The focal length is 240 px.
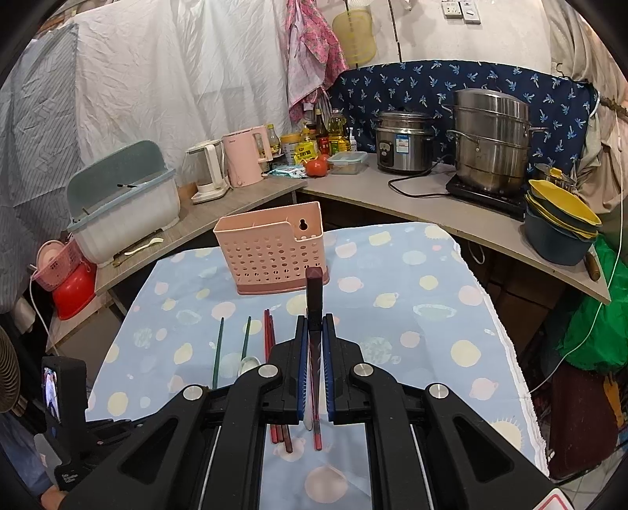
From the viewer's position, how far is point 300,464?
212mm

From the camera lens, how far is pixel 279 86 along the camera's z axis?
100.2 centimetres

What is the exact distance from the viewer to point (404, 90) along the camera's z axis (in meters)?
0.895

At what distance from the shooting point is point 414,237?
51.6 cm

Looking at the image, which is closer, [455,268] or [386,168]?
[455,268]

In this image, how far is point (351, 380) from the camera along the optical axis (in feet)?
0.234

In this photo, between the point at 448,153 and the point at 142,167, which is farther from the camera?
the point at 448,153

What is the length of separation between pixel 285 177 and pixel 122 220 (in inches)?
25.18

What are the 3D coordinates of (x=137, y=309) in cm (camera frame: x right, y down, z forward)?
(-42.0, 10.8, 45.5)

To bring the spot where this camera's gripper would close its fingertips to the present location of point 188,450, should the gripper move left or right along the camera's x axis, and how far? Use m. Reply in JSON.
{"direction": "left", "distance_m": 0.032}

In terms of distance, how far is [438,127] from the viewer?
90.9 cm

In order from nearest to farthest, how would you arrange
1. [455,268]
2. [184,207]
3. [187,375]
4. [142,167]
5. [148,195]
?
[187,375]
[455,268]
[148,195]
[142,167]
[184,207]

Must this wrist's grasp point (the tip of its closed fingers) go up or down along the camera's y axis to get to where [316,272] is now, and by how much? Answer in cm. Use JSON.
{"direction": "up", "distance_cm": 3.3}

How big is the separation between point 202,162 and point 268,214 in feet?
1.986

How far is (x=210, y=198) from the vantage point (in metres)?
0.840

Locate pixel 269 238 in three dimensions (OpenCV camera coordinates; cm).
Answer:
(-7.6, -4.1, 39.5)

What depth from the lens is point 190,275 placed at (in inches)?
21.01

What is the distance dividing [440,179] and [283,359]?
3.250ft

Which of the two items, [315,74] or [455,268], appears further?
[315,74]

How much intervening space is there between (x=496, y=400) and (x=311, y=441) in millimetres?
244

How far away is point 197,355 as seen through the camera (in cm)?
35.9

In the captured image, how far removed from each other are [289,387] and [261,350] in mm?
319

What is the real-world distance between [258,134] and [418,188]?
647 millimetres

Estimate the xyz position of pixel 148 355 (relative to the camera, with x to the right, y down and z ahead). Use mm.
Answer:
(-320, 175, 360)

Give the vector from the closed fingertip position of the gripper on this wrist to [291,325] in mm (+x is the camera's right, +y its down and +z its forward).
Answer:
(-43, 67, 266)

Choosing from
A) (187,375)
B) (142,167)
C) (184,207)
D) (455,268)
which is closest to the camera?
(187,375)

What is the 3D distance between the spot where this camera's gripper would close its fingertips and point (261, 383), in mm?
64
